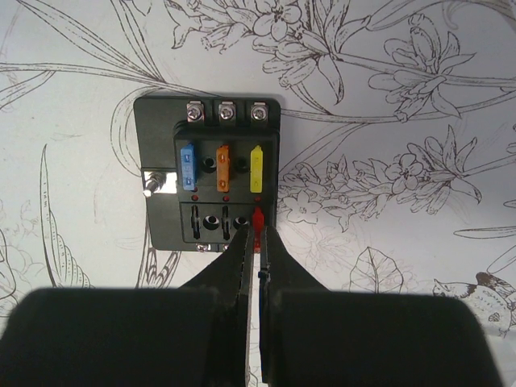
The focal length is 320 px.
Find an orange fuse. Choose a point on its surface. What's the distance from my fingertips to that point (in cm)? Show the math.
Where the fingertips would meet: at (248, 233), depth ≈ 14.9 cm
Orange fuse: at (222, 152), depth ≈ 14.0 cm
Forward = object depth - fingertip depth = 14.0 - 14.9 = -0.9 cm
Right of the fingertips ≈ -1.1 cm
Down from the fingertips ≈ -3.7 cm
Distance = sqrt(forward^2 + right^2 + down^2) = sqrt((-0.9)^2 + (-1.1)^2 + (-3.7)^2) = 4.0 cm
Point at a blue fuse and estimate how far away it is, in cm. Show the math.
Location: (189, 163)
Edge pixels: (187, 145), (190, 190)
Size in the image = sqrt((190 - 187)^2 + (190 - 145)^2) = 45 px
True size ≈ 2.1 cm
Depth = focal length * true size / size in the image = 320 * 2.1 / 45 = 14.9 cm
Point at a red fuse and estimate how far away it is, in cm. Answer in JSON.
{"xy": [259, 219], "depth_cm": 15.4}
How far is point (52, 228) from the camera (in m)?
0.185
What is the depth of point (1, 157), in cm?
16.8
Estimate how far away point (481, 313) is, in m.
0.203
